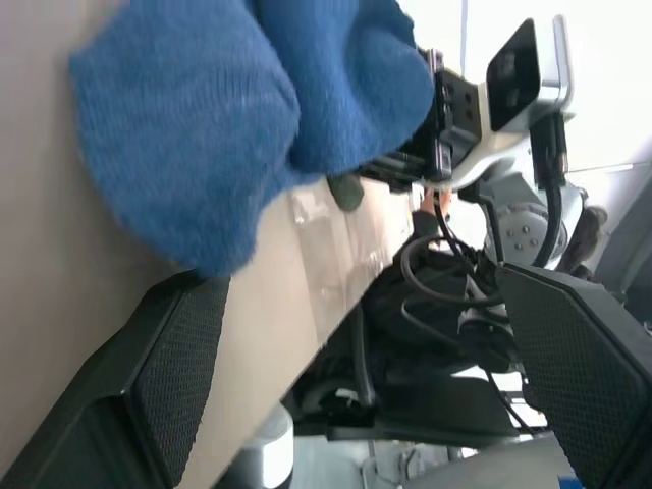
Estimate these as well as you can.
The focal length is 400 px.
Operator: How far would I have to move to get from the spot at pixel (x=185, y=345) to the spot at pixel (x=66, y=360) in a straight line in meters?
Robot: 0.019 m
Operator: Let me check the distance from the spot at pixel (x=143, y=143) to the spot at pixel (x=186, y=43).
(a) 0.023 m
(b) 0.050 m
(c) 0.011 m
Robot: (a) 0.023 m
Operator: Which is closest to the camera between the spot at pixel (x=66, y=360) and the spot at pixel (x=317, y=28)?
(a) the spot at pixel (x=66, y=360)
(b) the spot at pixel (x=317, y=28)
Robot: (a) the spot at pixel (x=66, y=360)
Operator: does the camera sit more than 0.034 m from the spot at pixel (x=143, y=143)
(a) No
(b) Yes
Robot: (b) Yes
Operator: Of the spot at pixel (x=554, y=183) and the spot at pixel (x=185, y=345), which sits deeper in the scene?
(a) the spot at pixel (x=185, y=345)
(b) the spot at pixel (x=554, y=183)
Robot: (b) the spot at pixel (x=554, y=183)
